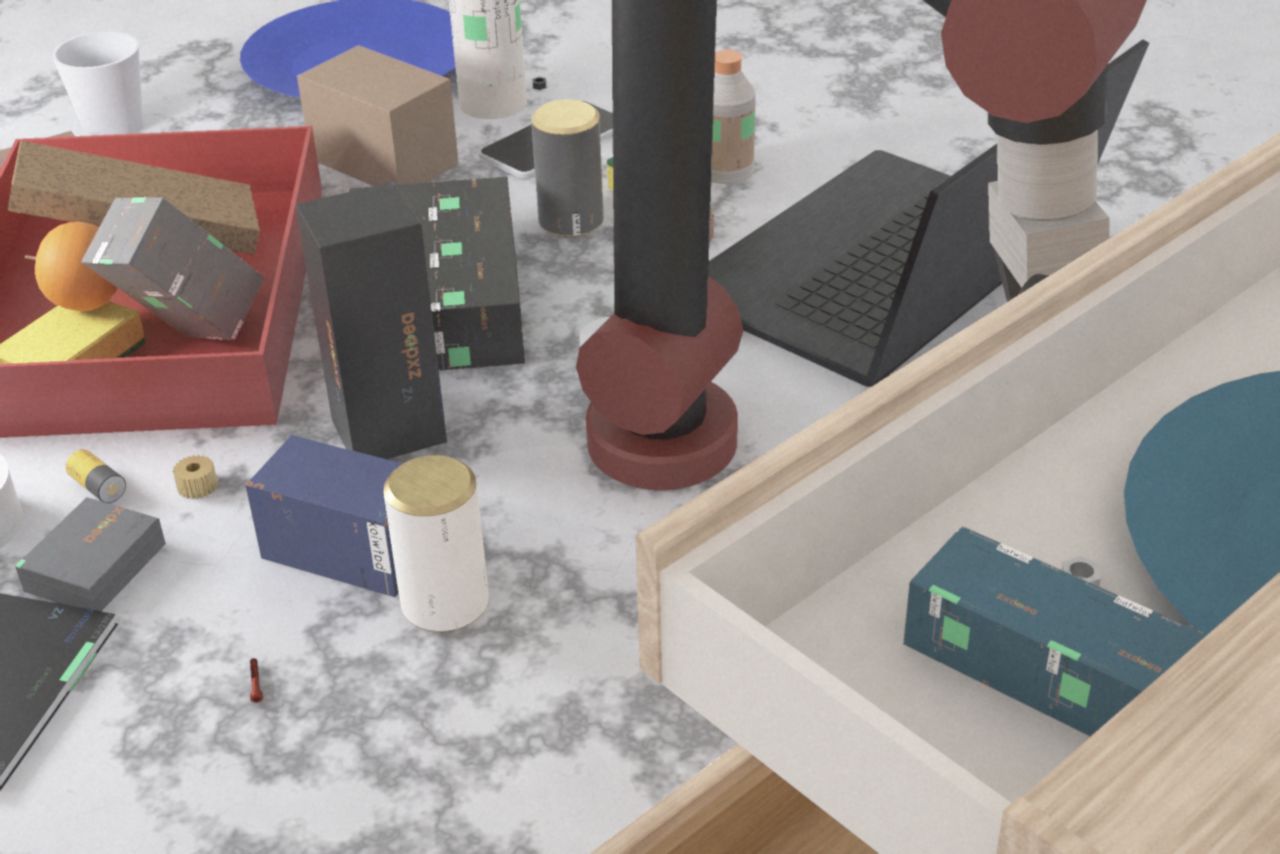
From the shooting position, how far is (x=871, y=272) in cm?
162.2

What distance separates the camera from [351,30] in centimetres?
208.2

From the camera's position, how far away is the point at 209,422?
1474 millimetres

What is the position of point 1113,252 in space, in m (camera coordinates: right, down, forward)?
(0.232, -0.085, 0.839)

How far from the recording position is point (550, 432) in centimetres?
146.1

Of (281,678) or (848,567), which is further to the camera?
(281,678)

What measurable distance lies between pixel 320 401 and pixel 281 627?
0.28 metres

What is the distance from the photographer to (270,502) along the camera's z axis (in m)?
1.30

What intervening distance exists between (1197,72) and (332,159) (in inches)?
38.55

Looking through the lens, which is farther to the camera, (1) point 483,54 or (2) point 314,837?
(1) point 483,54

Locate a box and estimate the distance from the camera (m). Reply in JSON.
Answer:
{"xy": [379, 118], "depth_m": 1.730}

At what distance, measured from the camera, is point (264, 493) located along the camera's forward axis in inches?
50.92

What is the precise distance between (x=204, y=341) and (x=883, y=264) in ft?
2.10

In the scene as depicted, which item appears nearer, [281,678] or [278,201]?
[281,678]

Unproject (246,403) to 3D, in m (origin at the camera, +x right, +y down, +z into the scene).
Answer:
(-0.336, -0.020, 1.463)

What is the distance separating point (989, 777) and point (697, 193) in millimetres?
666

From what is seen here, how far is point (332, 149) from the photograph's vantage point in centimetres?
180.8

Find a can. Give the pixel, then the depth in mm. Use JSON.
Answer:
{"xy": [568, 168], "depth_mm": 1655}

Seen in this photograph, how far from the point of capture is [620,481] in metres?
1.40
